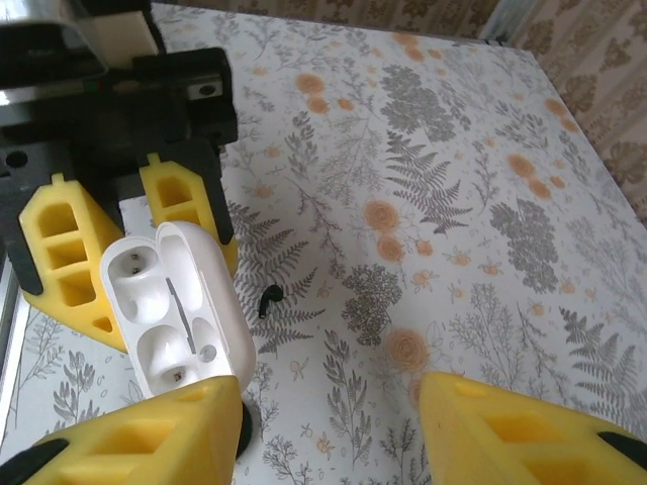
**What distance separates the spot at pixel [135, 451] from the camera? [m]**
Roughly 0.071 meters from the viewpoint.

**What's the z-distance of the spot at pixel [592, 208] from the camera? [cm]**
About 52.3 centimeters from the camera.

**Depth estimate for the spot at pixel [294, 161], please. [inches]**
It's 17.6 inches away.

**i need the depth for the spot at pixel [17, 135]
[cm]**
Its depth is about 12.7 centimeters.

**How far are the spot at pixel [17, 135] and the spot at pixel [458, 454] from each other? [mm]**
~154 millimeters

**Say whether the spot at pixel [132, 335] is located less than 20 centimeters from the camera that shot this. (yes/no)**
yes

